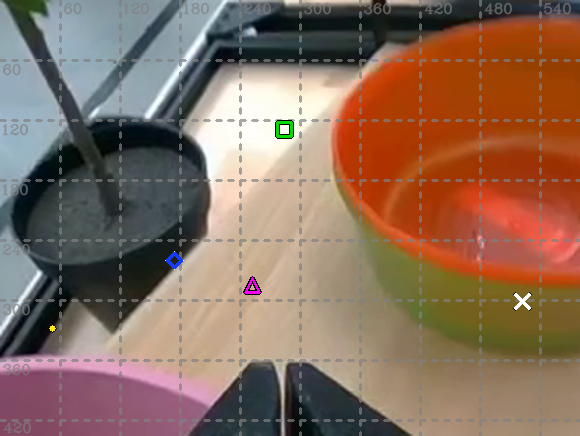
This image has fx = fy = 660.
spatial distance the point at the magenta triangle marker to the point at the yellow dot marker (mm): 243
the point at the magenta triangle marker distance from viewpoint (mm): 249
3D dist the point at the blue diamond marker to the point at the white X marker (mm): 219
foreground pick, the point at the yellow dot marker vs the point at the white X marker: point at the white X marker
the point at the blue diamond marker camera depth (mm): 364
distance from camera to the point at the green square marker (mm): 550
